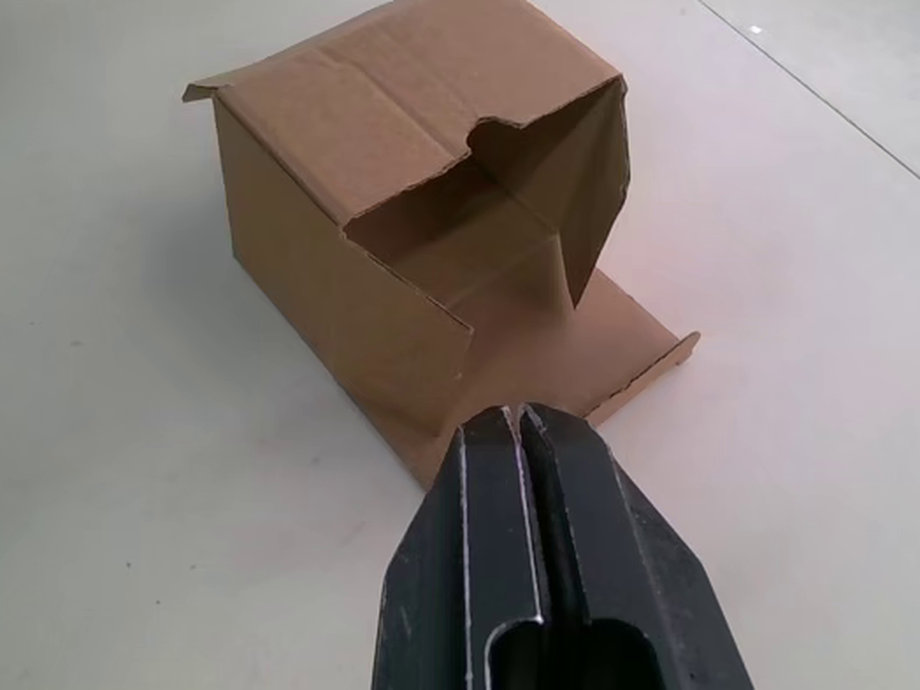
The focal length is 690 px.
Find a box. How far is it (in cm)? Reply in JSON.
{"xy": [425, 160], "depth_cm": 19.8}
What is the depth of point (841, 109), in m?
0.38
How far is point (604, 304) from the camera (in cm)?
27.1
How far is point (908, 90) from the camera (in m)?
0.39
